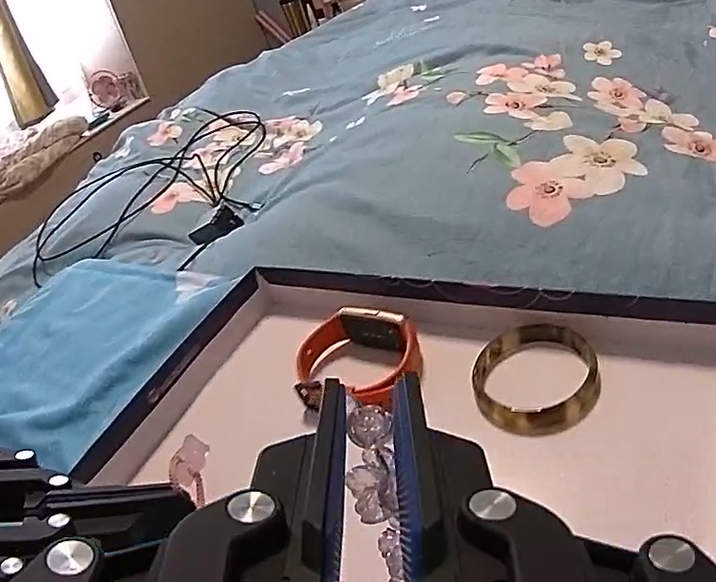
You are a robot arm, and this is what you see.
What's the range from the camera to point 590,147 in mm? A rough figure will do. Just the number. 532
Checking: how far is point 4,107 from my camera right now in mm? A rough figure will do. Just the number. 2169
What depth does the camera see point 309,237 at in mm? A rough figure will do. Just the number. 571
